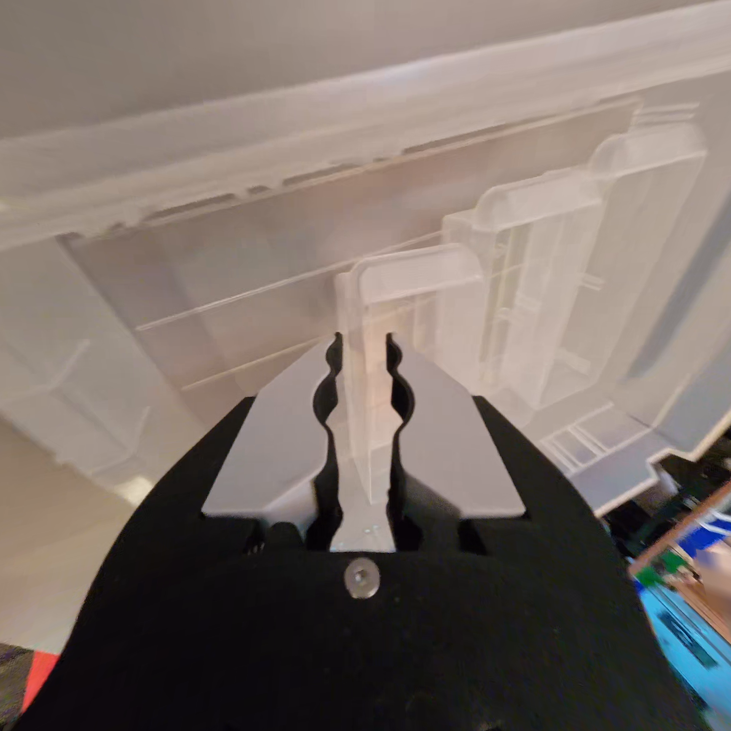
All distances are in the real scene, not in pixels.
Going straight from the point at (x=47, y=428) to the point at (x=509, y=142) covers 21cm.
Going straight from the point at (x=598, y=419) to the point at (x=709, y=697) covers 639cm.
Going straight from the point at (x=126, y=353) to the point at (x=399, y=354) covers 11cm.
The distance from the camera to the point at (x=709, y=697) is 358cm.
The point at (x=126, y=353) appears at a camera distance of 12cm.
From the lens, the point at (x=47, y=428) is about 9cm away.
